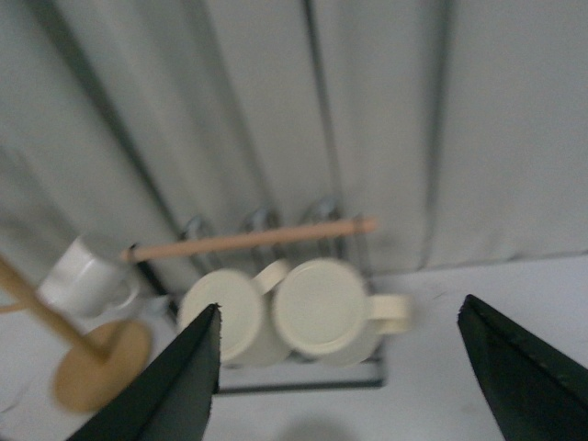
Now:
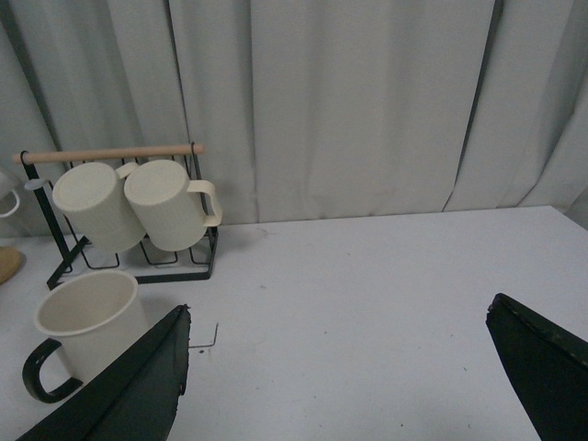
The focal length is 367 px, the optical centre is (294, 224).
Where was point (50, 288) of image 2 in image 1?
hidden
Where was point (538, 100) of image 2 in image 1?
out of view
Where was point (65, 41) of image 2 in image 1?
[159, 94]
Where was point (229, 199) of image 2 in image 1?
[387, 252]
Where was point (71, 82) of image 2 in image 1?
[174, 146]
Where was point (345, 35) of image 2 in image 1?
out of view
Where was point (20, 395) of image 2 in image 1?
out of view
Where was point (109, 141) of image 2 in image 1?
[230, 204]
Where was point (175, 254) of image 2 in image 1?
hidden
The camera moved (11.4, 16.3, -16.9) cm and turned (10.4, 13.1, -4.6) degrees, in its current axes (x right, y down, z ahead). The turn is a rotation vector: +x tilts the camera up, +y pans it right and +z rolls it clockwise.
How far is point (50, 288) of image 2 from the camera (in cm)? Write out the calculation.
Match in image 1: hidden, so can't triangulate
Depth by eye ≈ 50.6 cm
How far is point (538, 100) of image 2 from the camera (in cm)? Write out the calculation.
Match in image 1: out of view, so can't triangulate
Depth by eye ≈ 54.7 cm
